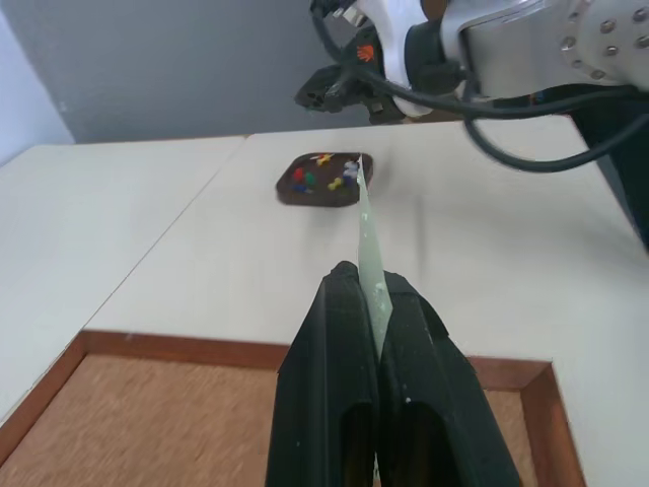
Q: Please tell me the depth of point <425, 47> as seen from the camera. Answer in m.
A: Looks like 0.241 m.
Q: How far off is point <520, 396> from whoever took this picture in m?
A: Estimated at 0.235 m.
Q: From the camera's point of view, is point <160, 432> or point <337, 230> farther away?
A: Point <337, 230>.
